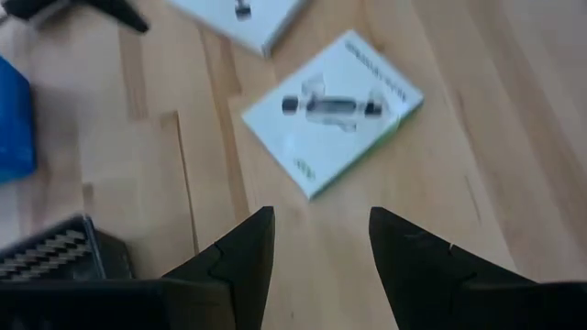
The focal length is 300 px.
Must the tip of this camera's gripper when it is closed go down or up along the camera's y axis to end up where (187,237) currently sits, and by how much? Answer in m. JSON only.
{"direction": "down", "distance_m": 0.035}

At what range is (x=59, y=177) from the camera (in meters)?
0.244

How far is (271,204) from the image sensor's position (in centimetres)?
22.9

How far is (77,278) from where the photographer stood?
0.223m

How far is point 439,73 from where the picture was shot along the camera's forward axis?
24.4cm

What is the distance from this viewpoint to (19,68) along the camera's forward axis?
26.9 centimetres

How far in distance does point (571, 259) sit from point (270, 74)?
264 millimetres

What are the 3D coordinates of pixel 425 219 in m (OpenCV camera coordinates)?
(0.096, 0.038, 0.220)

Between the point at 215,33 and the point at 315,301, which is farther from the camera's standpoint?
the point at 215,33

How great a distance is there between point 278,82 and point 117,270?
0.187 meters

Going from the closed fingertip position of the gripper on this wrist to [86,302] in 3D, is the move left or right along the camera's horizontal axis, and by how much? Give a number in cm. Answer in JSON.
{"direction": "left", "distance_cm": 3.5}

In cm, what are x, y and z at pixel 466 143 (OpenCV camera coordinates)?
(13.3, -1.9, 23.0)

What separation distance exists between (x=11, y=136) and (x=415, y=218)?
12.36 inches

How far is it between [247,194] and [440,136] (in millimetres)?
159

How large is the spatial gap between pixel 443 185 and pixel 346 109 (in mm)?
94

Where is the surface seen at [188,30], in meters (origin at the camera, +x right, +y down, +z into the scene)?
(-0.097, -0.124, 0.267)

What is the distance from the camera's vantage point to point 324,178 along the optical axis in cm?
21.7

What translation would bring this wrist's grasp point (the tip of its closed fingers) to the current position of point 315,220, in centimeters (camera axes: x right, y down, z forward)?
(0.5, 2.1, 11.5)

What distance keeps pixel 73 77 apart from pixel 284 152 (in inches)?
8.17

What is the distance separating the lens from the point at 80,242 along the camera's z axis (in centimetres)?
20.3

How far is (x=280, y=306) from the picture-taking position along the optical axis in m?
0.213

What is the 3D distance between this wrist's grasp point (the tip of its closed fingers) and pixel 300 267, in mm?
121

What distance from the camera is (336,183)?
230 mm
